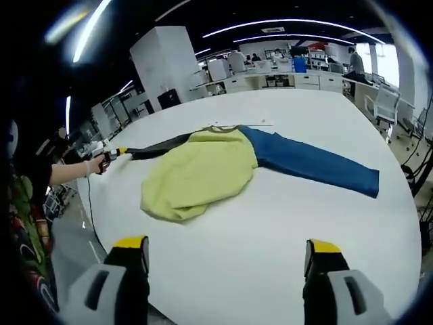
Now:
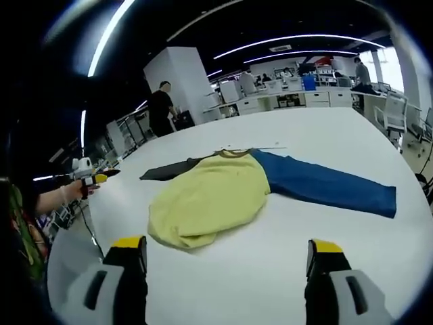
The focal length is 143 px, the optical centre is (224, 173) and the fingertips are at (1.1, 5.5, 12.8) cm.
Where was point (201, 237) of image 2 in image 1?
[192, 208]
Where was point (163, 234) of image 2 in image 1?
[156, 209]
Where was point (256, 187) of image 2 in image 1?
[244, 162]
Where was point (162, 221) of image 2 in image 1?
[155, 196]
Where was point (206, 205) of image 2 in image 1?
[197, 178]
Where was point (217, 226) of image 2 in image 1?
[207, 197]
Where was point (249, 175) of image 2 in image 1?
[237, 149]
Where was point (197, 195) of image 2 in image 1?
[187, 169]
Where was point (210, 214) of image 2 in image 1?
[201, 187]
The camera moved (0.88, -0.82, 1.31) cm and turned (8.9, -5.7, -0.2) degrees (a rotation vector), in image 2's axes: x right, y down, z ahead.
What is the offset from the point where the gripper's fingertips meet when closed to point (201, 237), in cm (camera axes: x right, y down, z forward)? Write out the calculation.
In image 1: (192, 208)
Lens distortion: small
Without the rotation = (192, 208) rotated by (-8.9, 5.7, 0.2) degrees = (205, 232)
Shift in y = 232 - 237 = -5 px, too small to triangulate
Estimated depth: about 23.8 cm
Right of the camera: about -4.3 cm
Down from the camera: about 11.7 cm
From the fingertips = (right, down, depth) - fingertips = (-4.3, 11.7, 23.8) - (1.1, 5.5, 12.8) = (-5.4, 6.2, 11.0) cm
Between the fingers? no
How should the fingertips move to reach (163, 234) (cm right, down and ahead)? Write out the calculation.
In image 1: (156, 209)
Lens distortion: too large to triangulate
Estimated depth: about 26.6 cm
Right of the camera: about -13.2 cm
Down from the camera: about 13.2 cm
From the fingertips = (right, down, depth) - fingertips = (-13.2, 13.2, 26.6) - (1.1, 5.5, 12.8) = (-14.3, 7.7, 13.8) cm
Between the fingers? no
